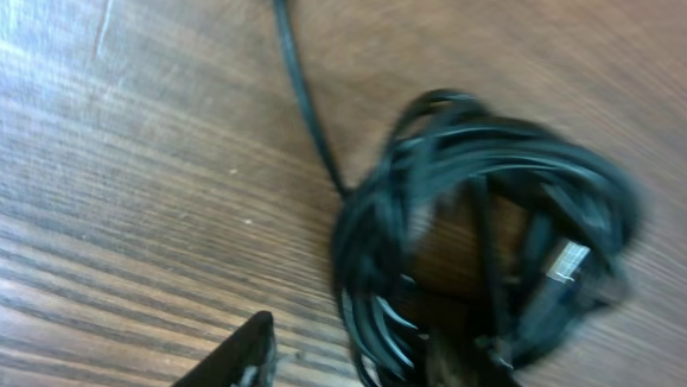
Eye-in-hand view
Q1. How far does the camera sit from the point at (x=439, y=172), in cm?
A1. 11.6 cm.

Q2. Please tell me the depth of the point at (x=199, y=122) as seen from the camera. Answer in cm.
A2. 10.7 cm.

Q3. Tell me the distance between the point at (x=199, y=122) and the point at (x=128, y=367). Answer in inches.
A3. 2.9 in.

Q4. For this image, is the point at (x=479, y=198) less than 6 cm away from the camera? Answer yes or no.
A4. No.

